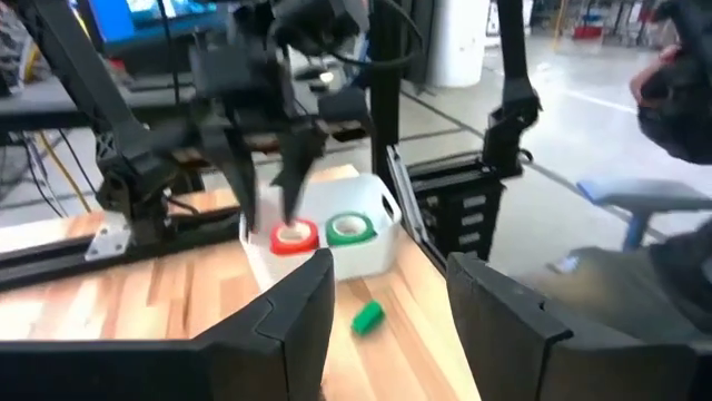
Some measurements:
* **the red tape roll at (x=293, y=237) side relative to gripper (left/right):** Left
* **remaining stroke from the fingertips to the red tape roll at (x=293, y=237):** 32.7 cm
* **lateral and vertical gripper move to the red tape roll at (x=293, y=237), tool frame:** Left: 9.7 cm and down: 14.5 cm
